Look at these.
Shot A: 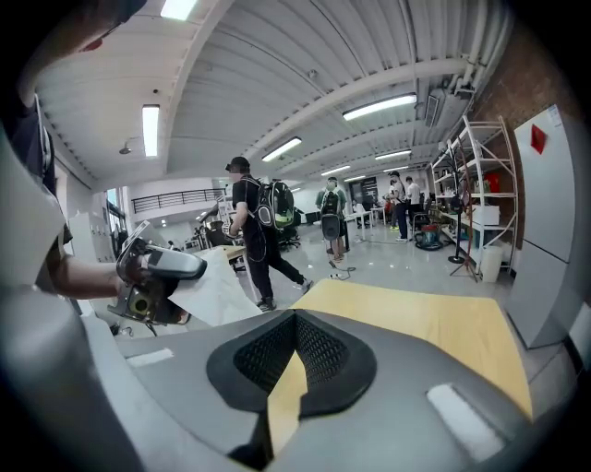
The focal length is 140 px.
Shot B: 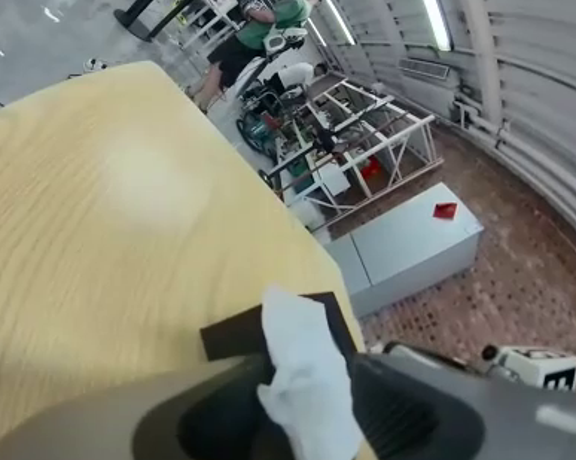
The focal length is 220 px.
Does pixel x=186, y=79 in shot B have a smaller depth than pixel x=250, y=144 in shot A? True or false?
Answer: True.
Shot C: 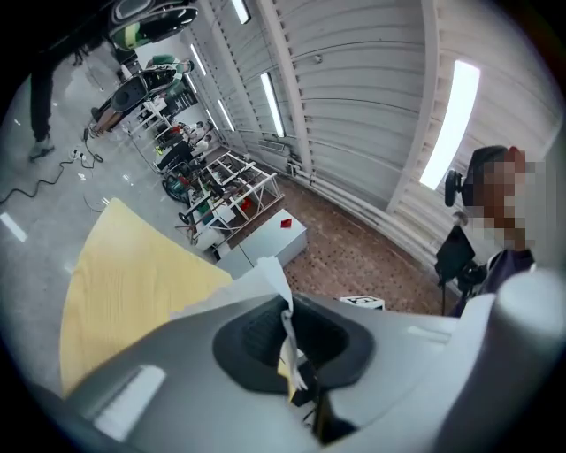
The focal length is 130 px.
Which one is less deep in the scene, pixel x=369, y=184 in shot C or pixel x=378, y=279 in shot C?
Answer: Pixel x=378, y=279 in shot C.
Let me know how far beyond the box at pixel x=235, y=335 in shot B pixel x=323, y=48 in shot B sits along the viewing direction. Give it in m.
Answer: Approximately 4.91 m.
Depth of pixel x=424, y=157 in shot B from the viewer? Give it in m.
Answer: Approximately 2.40 m.
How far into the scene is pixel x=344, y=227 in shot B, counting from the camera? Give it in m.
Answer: Approximately 2.66 m.
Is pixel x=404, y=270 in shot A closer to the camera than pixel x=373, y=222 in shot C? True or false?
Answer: True.
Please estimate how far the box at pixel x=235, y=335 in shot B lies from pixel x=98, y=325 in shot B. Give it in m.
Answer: Approximately 0.08 m.
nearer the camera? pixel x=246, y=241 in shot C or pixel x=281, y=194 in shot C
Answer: Pixel x=246, y=241 in shot C.
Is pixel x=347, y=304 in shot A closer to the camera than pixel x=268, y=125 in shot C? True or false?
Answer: True.
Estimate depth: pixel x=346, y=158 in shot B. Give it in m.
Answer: Approximately 2.35 m.
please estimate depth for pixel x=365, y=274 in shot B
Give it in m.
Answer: Approximately 1.48 m.
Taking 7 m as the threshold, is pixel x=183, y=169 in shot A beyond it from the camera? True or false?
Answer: False.
